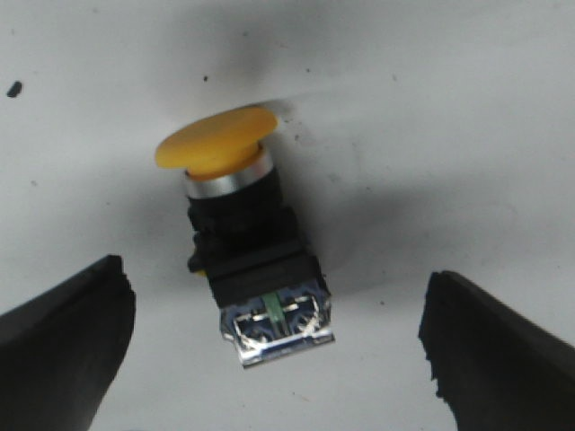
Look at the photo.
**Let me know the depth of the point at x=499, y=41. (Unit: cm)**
14.5 centimetres

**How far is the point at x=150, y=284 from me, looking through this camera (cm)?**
16.0 centimetres

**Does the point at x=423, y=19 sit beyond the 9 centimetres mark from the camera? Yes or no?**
yes

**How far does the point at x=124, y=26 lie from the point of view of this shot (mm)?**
136 millimetres

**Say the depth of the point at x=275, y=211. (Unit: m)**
0.133 metres

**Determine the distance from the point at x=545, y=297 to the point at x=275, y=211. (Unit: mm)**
117 millimetres

